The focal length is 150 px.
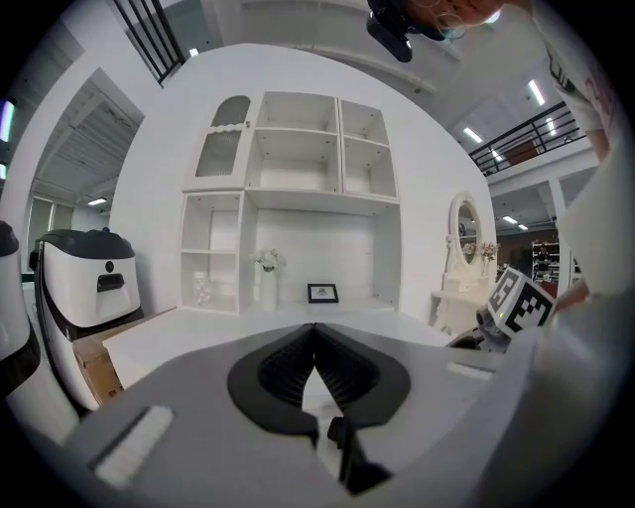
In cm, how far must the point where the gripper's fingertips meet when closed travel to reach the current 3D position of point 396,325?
51.5

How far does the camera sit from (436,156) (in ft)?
3.355

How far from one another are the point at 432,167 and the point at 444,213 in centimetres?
42.2

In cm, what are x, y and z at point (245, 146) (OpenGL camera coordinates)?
(-29.7, 45.3, -53.1)

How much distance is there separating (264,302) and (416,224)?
106.9 centimetres

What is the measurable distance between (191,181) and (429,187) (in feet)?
5.022

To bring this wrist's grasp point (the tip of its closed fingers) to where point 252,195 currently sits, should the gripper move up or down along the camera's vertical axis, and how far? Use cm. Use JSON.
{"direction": "up", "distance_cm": 29.9}

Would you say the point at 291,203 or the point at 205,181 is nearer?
the point at 205,181

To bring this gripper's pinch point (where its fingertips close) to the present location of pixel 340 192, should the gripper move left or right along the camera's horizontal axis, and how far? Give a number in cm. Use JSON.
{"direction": "right", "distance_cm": 9.9}

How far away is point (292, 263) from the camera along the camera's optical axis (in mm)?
805

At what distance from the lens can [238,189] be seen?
532mm

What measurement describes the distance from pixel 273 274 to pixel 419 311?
104.3 centimetres

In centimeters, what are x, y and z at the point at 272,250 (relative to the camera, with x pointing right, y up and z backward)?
(-17.0, 0.5, -58.3)

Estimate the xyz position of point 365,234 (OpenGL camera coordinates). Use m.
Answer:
(0.304, 0.103, -0.872)

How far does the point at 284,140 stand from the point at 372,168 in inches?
21.52

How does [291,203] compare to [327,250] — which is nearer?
[291,203]

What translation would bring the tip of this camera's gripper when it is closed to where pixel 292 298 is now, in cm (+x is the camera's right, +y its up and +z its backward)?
(-13.3, -20.1, -68.4)

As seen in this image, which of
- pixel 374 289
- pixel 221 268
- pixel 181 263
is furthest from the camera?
pixel 374 289

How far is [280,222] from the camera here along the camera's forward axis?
80.5cm

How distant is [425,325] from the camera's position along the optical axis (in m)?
0.448

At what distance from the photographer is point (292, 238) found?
811 mm

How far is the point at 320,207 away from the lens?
2.520ft

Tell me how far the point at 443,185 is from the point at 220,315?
5.837 feet

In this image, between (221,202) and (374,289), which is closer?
(221,202)

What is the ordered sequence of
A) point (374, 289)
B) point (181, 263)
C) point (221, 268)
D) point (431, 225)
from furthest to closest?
1. point (431, 225)
2. point (374, 289)
3. point (221, 268)
4. point (181, 263)

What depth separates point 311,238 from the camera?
82.6 cm

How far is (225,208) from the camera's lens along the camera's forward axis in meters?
0.710
